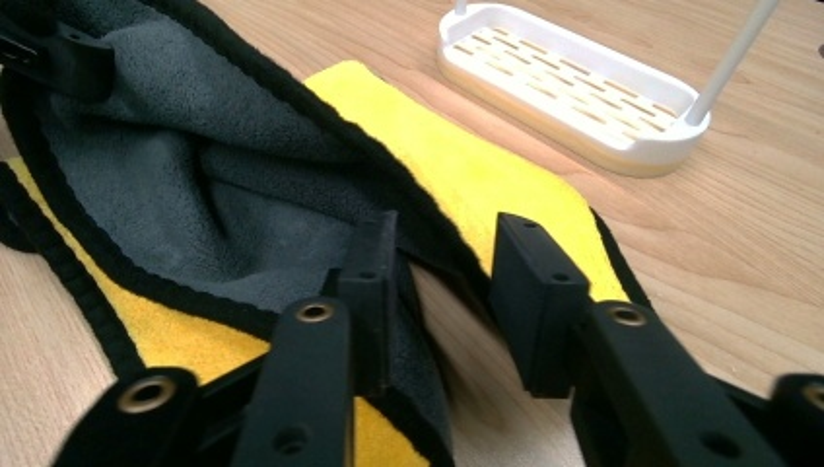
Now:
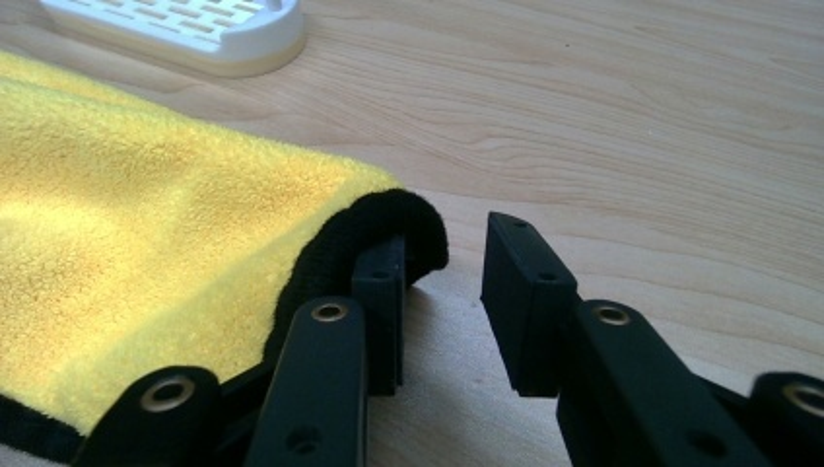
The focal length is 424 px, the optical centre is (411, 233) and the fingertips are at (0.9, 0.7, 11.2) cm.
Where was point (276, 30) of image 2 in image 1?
[688, 144]
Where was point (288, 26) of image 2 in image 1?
[695, 141]
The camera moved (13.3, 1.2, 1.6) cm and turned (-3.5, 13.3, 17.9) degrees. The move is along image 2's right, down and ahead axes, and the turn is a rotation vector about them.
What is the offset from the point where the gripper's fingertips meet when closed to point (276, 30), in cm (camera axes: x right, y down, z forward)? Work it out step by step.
Match in image 1: (688, 144)
Lens distortion: small
With the camera's turn undone = (688, 144) rotated by (3.5, -13.3, -17.9) degrees = (530, 68)
Shift in x = 530 - 276 = 254 px
Pixels from centre = 530 - 411 = 119 px
Depth = (focal length · move right - pixels from centre · move ahead) / shift = (424 · 13.3 - 119 · 1.6) / 254 = (5639.2 - 190.4) / 254 = 5448.8 / 254 = 21.5 cm
Right of the camera = (x - centre x) · depth / focal length = (276 - 411) · 21.5 / 424 = -6.8 cm
Down from the camera = (y - centre y) · depth / focal length = (30 - 233) · 21.5 / 424 = -10.3 cm
From the fingertips = (right, down, depth) - fingertips = (-6.8, -10.3, 21.5) - (0.9, 0.7, 11.2) = (-7.7, -11.0, 10.3) cm
Between the fingers? no
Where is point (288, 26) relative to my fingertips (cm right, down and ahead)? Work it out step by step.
Match in image 1: (695, 141)
Lens distortion: small
With the camera's turn undone = (695, 141) rotated by (3.5, -13.3, -17.9) degrees = (535, 63)
Shift in x = 535 - 288 = 247 px
Pixels from centre = 535 - 411 = 124 px
Depth = (focal length · move right - pixels from centre · move ahead) / shift = (424 · 13.3 - 124 · 1.6) / 247 = (5639.2 - 198.4) / 247 = 5440.8 / 247 = 22.0 cm
Right of the camera = (x - centre x) · depth / focal length = (288 - 411) · 22.0 / 424 = -6.4 cm
Down from the camera = (y - centre y) · depth / focal length = (26 - 233) · 22.0 / 424 = -10.7 cm
From the fingertips = (right, down, depth) - fingertips = (-6.4, -10.7, 22.0) - (0.9, 0.7, 11.2) = (-7.3, -11.4, 10.8) cm
Between the fingers? no
